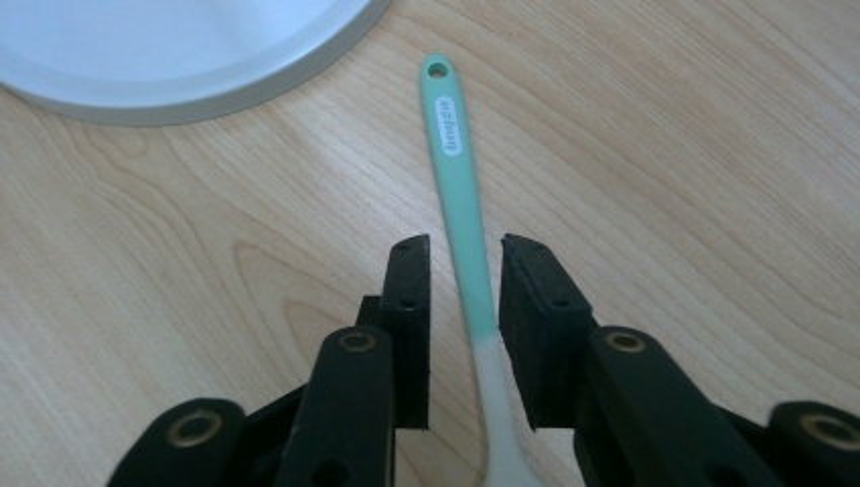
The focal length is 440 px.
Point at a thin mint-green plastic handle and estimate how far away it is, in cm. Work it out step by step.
Position in the image: (447, 118)
Edge pixels: (436, 53), (480, 340)
Span in pixels = √((480 - 436)² + (340 - 53)²) = 290 px
True span ≈ 10.9 cm
Depth = focal length × true span / span in pixels = 440 × 10.9 / 290 = 16.5 cm
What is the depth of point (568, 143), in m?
0.166
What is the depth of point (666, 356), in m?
0.068
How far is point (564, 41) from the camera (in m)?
0.177
